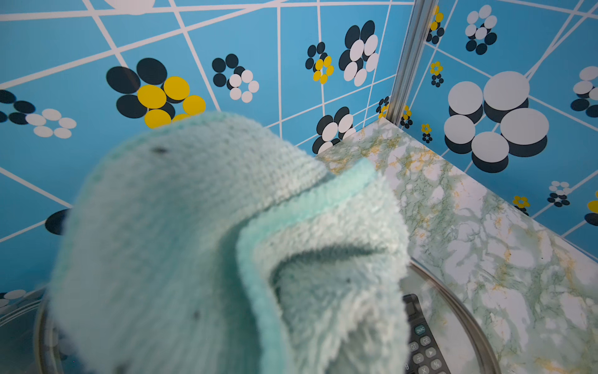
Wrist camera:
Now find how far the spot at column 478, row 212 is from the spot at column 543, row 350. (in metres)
0.233 m
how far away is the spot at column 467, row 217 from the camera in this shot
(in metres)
0.470 m
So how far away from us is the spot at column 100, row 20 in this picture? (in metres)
0.227 m
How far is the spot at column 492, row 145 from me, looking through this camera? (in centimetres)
50.8 cm
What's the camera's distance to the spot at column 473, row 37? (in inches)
17.1 in
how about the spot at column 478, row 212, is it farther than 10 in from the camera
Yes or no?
yes
